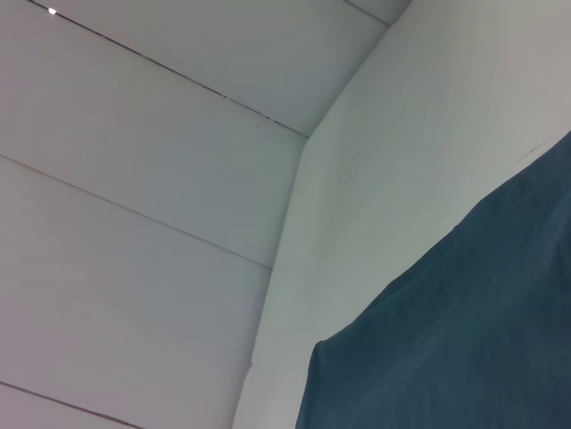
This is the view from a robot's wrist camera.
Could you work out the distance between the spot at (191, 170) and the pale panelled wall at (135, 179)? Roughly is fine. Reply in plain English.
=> The spot at (191, 170) and the pale panelled wall at (135, 179) sit about 5 inches from each other.
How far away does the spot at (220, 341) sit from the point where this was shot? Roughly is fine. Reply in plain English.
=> In this image, the depth of the spot at (220, 341) is roughly 41 inches.
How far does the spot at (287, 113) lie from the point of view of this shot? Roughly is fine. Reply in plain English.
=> The spot at (287, 113) lies at roughly 52 inches from the camera.
